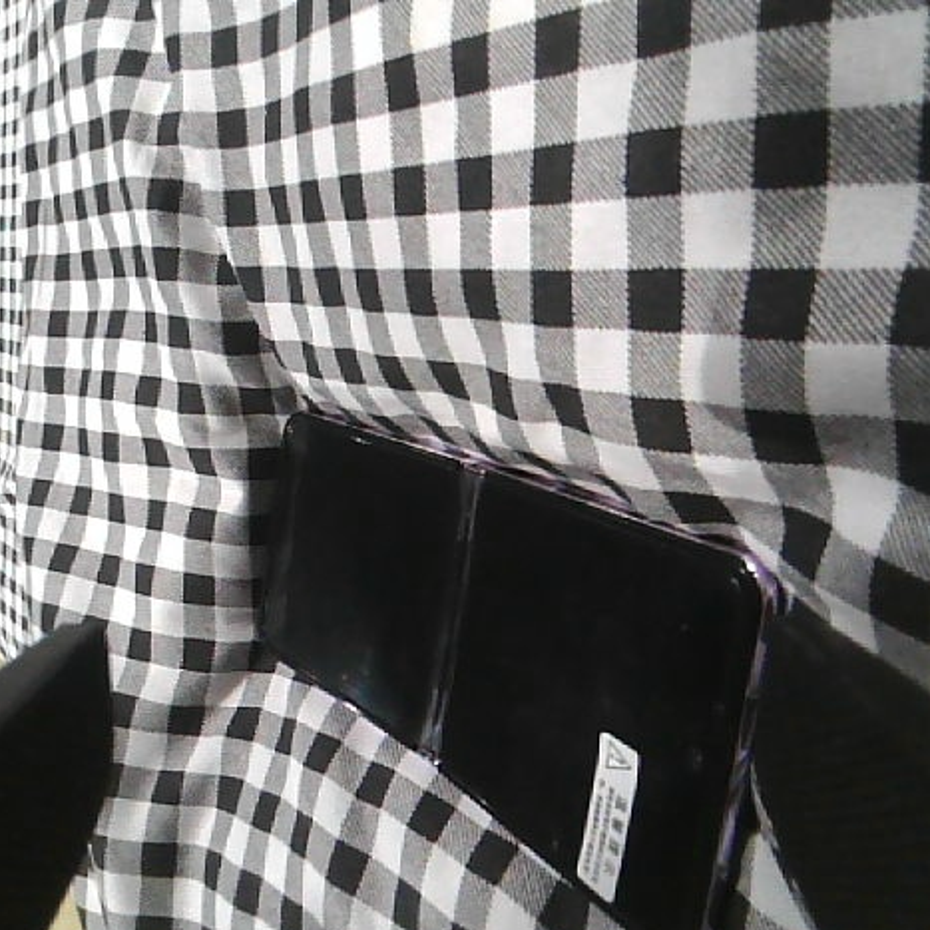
### From the tips of the fingers, how far forward along the approach axis is the phone?
Options: 1.5 inches | 2.6 inches
2.6 inches

### How far do I shift left or right to line up with the phone?
Options: left 1.0 inches | right 1.0 inches
right 1.0 inches

